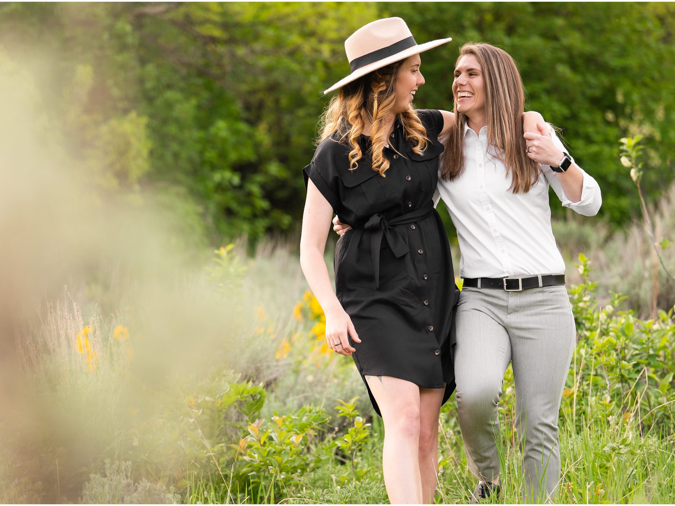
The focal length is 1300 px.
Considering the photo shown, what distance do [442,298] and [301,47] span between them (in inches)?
728

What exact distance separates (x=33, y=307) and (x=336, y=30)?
18.1m

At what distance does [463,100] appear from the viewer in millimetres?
5859

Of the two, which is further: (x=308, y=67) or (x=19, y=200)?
(x=308, y=67)

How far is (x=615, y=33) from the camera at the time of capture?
962 inches

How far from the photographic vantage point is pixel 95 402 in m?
6.36

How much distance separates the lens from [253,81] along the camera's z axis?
76.8ft

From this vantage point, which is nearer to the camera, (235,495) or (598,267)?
(235,495)

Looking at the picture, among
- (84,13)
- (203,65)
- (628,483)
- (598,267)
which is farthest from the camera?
(203,65)

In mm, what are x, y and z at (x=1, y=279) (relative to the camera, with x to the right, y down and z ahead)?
(-1918, 152, 7399)

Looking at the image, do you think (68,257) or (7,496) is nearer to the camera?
(7,496)

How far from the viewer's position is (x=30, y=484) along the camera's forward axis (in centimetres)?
604

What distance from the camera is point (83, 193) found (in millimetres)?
15880

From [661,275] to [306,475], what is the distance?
5.22 m

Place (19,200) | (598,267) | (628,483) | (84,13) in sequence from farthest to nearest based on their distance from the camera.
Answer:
(84,13) > (598,267) > (19,200) > (628,483)

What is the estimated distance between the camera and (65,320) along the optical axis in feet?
21.2

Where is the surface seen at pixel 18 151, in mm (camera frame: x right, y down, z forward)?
(-2907, -922, 11811)

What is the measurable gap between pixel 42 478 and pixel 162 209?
44.0ft

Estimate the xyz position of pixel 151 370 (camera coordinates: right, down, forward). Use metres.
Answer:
(-1.00, 0.63, 6.97)

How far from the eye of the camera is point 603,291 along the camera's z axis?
12.0 metres

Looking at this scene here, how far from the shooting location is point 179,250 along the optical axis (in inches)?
704

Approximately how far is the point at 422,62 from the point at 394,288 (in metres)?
20.6

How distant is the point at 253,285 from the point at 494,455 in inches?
304
